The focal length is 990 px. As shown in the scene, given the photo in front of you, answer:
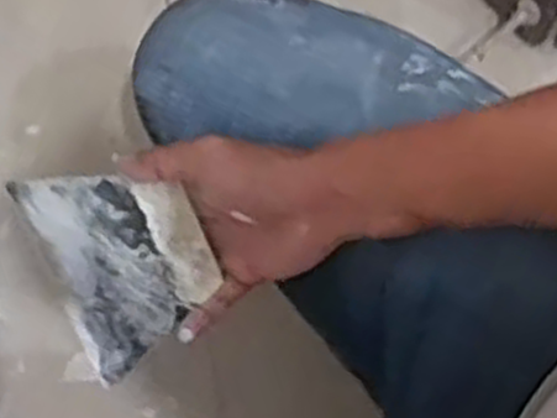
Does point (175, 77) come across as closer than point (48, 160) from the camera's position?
Yes

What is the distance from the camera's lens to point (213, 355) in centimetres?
95.3

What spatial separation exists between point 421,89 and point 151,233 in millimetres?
188

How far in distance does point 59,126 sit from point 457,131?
491 mm

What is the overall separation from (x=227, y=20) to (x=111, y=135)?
11.55 inches

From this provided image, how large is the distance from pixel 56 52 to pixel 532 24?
442 mm

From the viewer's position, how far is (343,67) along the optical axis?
0.62 meters

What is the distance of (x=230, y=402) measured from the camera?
0.95 m

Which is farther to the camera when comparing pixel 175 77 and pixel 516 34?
pixel 516 34

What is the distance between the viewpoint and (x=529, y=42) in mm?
943

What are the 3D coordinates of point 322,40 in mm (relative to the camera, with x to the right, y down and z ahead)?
(28, -105, 632)

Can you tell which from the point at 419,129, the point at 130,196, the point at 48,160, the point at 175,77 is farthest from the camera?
the point at 48,160

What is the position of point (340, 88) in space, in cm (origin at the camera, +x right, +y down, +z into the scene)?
(3.8, -7.3, 61.1)

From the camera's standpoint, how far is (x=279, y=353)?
97.3cm

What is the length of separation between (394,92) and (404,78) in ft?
0.04

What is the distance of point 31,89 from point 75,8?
0.307 feet

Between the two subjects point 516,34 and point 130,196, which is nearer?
point 130,196

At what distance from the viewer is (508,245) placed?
57.3 centimetres

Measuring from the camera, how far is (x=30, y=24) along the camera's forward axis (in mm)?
958

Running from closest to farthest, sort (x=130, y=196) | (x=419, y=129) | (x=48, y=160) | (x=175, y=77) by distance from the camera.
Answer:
(x=419, y=129)
(x=130, y=196)
(x=175, y=77)
(x=48, y=160)

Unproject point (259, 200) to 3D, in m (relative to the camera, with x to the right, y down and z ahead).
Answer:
(-0.011, -0.004, 0.566)

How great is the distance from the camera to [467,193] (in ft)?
1.75

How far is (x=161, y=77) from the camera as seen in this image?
0.67 meters
